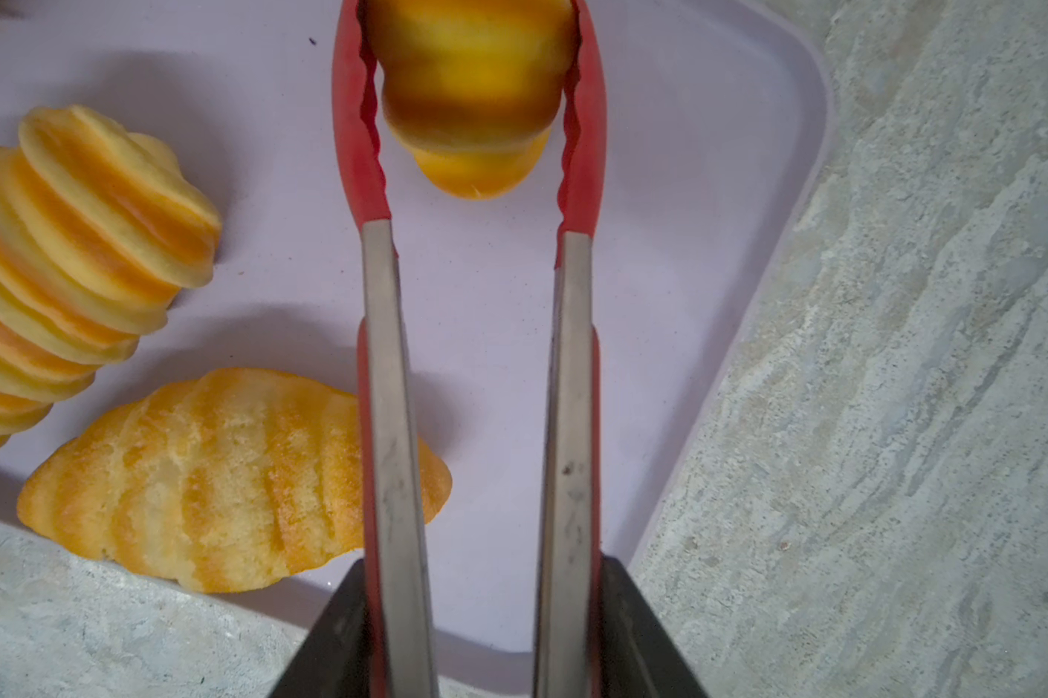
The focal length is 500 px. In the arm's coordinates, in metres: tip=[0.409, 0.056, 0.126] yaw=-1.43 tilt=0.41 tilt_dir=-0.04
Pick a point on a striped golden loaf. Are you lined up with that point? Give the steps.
Striped golden loaf: at (206, 488)
Where the gripper would land: (458, 419)
Gap right in the picture ≈ -0.075 m
Gap up in the picture ≈ -0.004 m
Picture right, in the arm's axes = (cos(yaw), sin(yaw)) = (cos(-1.43), sin(-1.43)) = (0.140, -0.990)
Picture up, in the arm's axes = (-sin(yaw), cos(yaw)) = (0.990, 0.140)
Move = gap right × picture right + gap up × picture up = -0.075 × (0.140, -0.990) + (-0.004) × (0.990, 0.140) = (-0.014, 0.074) m
Target = tip + move = (0.409, 0.056) + (-0.014, 0.074) = (0.395, 0.130) m
Length of the move = √((-0.014)² + 0.074²) = 0.075 m
Lined up (within 0.02 m)? 0.075 ≥ 0.02, so no
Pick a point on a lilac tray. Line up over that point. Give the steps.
Lilac tray: at (171, 27)
Where the gripper would land: (458, 419)
Gap right in the picture ≈ -0.099 m
Gap up in the picture ≈ 0.134 m
Picture right, in the arm's axes = (cos(yaw), sin(yaw)) = (cos(-1.43), sin(-1.43)) = (0.140, -0.990)
Picture up, in the arm's axes = (-sin(yaw), cos(yaw)) = (0.990, 0.140)
Move = gap right × picture right + gap up × picture up = -0.099 × (0.140, -0.990) + 0.134 × (0.990, 0.140) = (0.119, 0.117) m
Target = tip + move = (0.409, 0.056) + (0.119, 0.117) = (0.528, 0.173) m
Length of the move = √(0.119² + 0.117²) = 0.167 m
Already lined up (within 0.02 m)? 0.167 ≥ 0.02, so no
